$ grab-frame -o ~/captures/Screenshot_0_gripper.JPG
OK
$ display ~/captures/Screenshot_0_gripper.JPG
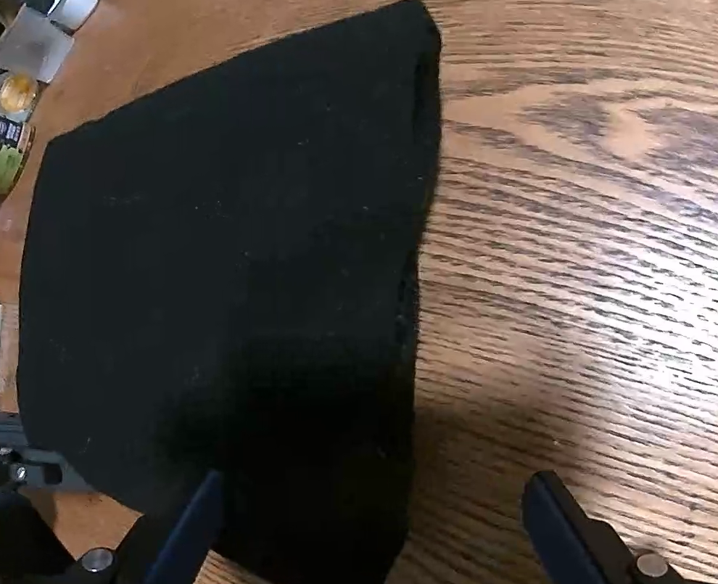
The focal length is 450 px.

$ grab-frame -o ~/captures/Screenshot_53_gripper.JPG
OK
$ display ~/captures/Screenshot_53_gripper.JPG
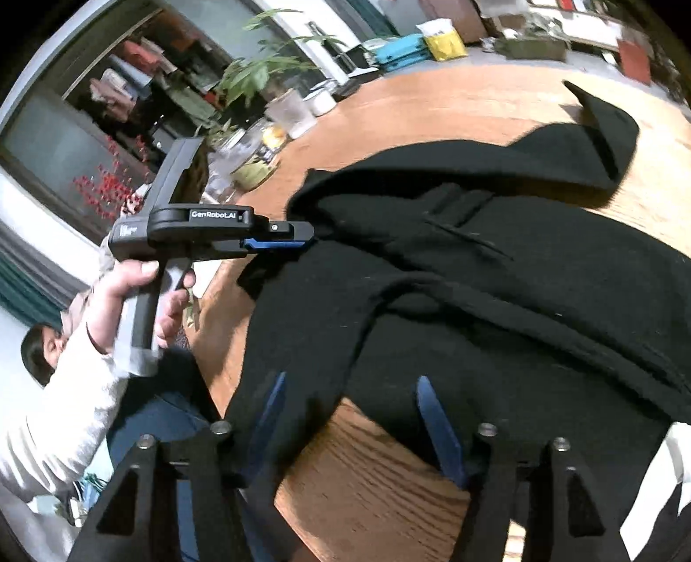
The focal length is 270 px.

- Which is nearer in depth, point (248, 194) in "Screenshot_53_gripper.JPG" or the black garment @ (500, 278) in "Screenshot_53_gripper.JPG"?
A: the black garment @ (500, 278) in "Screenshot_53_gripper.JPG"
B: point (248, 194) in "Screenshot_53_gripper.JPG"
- A
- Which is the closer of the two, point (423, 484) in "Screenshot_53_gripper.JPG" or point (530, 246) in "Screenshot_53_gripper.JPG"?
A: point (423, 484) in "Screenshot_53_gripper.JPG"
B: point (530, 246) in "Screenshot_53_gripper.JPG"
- A
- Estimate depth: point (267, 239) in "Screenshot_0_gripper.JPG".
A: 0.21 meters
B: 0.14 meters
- A
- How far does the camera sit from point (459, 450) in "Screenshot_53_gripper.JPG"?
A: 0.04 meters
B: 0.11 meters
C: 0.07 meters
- C
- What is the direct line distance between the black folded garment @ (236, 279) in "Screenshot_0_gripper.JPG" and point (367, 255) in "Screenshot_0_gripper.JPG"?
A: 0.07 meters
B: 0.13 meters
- A
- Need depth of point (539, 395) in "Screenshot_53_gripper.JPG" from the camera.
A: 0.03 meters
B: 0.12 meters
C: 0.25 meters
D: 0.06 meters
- B
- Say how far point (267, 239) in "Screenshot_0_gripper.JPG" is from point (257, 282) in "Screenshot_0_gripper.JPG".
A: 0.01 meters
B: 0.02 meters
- B
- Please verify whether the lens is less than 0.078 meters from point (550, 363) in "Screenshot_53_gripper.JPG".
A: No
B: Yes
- A
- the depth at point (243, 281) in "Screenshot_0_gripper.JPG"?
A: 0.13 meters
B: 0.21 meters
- B
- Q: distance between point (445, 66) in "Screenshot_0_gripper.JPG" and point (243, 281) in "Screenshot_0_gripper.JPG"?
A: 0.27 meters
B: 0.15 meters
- B
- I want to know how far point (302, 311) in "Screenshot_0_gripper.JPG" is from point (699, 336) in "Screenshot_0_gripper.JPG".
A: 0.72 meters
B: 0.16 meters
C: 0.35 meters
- B
